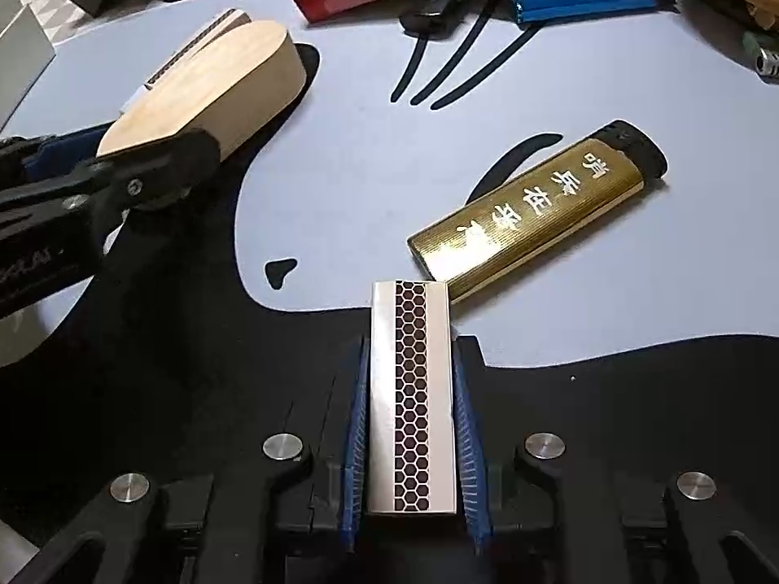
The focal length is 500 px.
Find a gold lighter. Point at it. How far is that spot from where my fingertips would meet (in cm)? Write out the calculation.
Where the fingertips would meet: pixel (414, 362), depth ~ 12.9 cm
Gold lighter: pixel (507, 227), depth ~ 13.4 cm
Ahead = object depth - fingertip depth = 13.4 - 12.9 = 0.5 cm
Right of the fingertips ~ 2.5 cm
Down from the fingertips ~ -3.5 cm
Total distance = sqrt(ahead**2 + right**2 + down**2) = sqrt(0.5**2 + 2.5**2 + (-3.5)**2) = 4.3 cm
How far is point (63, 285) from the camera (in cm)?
9.8
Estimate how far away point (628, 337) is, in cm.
12.0
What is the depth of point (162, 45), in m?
0.25
